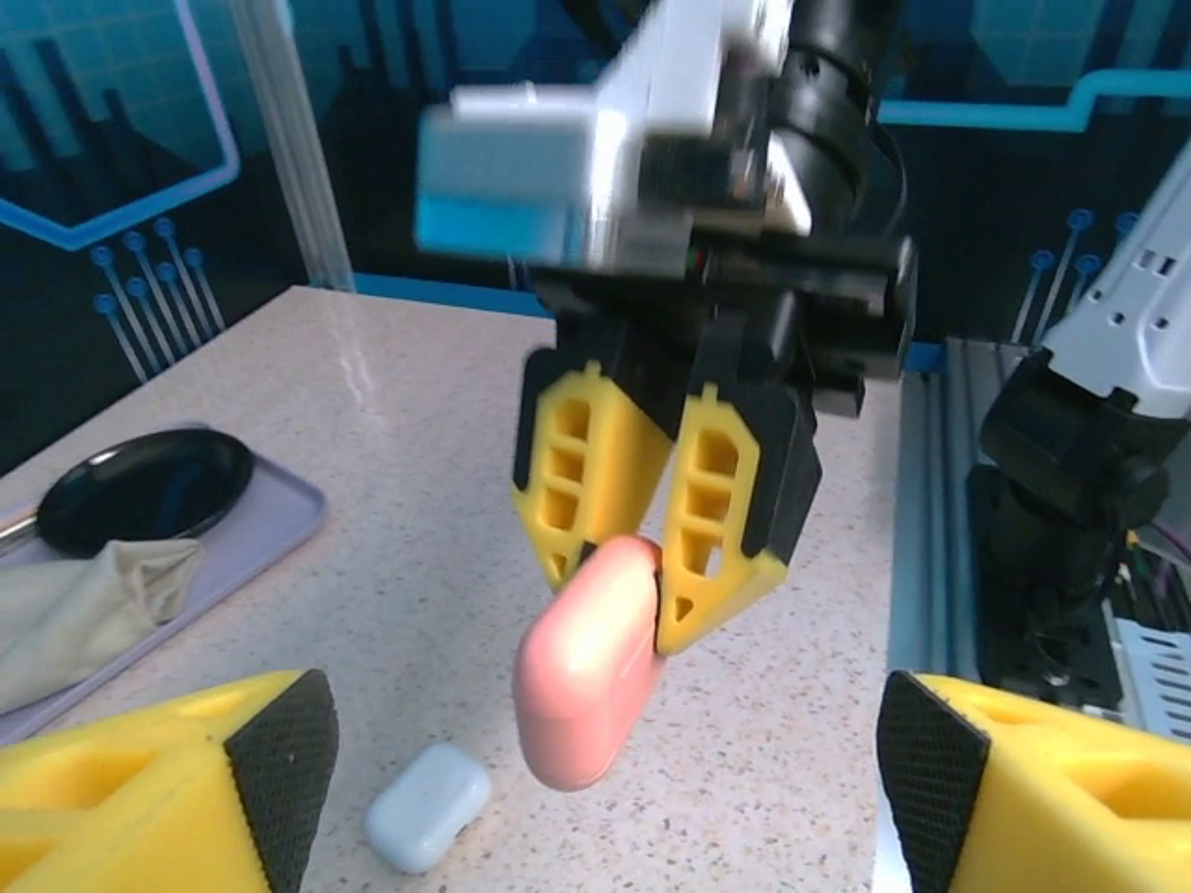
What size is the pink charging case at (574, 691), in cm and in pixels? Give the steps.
Real span ≈ 5.8 cm
Edges: (536, 774), (645, 540)
Span in the image = √((645 - 536)² + (774 - 540)²) = 258 px
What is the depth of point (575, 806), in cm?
36.5
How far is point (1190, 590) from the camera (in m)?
0.452
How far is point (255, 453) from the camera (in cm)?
59.4
